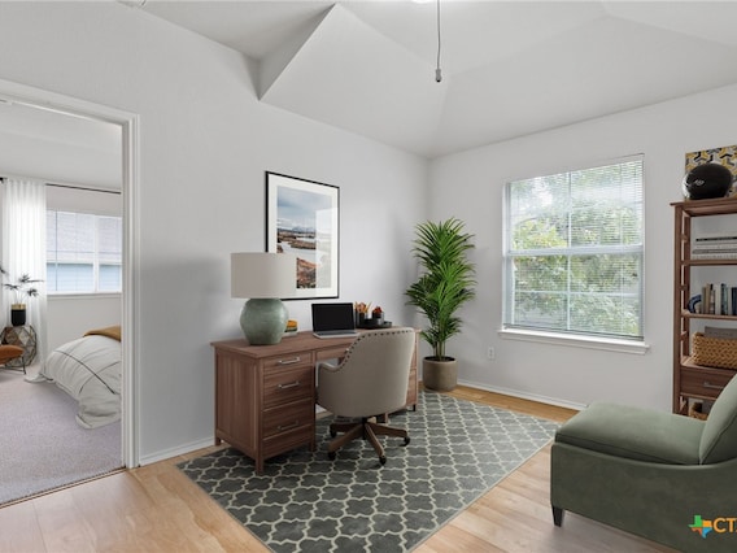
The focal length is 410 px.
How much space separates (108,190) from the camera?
643 centimetres

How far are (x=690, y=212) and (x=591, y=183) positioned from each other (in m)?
0.93

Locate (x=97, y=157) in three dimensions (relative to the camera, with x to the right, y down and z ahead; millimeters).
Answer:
(-3339, -1469, 5231)

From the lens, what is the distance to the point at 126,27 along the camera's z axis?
260 cm

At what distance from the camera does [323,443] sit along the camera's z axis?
9.80 ft

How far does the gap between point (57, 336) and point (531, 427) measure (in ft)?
21.0

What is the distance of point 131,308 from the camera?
2.64m

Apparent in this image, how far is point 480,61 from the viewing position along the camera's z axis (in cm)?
335

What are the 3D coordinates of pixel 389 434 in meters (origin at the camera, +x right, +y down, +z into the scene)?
(0.15, 1.11, 2.89)

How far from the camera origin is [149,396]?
2.73 meters

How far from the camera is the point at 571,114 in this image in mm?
3572

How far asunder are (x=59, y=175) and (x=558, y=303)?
652 centimetres

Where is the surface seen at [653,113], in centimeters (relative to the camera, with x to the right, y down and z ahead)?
(230, -132, 323)

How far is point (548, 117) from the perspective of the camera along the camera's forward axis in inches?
144

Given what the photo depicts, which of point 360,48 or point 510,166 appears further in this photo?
point 510,166

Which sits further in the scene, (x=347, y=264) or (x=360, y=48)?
(x=347, y=264)

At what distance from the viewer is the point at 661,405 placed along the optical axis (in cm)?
319

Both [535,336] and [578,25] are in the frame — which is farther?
[535,336]

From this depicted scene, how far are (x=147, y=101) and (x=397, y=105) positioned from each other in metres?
2.07

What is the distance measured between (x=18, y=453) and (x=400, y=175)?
12.8ft

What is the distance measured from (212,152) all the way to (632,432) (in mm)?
3054
